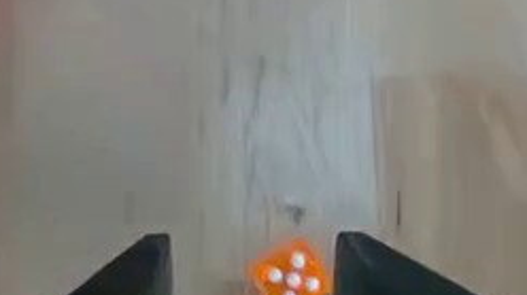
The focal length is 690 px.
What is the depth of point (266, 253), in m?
0.162
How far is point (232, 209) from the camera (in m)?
0.163
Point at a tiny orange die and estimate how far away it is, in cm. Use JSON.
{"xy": [290, 276], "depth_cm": 15.9}
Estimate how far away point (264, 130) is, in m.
0.166
